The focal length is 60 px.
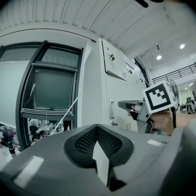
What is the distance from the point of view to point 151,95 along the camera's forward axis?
4.45 inches

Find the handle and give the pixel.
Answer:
[111,108]

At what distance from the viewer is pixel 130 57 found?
1.405 metres

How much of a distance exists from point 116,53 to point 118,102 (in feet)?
1.770

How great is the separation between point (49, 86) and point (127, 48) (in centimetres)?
227.0

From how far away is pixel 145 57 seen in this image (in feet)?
10.566

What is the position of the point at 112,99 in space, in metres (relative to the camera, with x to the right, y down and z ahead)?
(0.082, 0.012, 0.332)

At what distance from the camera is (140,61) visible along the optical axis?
3.597 m

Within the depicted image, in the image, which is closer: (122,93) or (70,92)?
(122,93)

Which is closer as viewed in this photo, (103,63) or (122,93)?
(103,63)

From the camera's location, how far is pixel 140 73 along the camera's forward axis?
790mm

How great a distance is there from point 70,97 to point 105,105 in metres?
0.847

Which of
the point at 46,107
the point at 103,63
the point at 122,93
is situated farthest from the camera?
the point at 46,107

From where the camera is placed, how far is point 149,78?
403.3 centimetres

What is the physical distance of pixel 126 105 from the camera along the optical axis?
0.195 meters

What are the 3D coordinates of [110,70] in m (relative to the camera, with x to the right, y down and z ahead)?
(0.078, -0.181, 0.350)

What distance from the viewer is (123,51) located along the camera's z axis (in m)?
1.453

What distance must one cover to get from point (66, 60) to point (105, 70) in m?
1.216
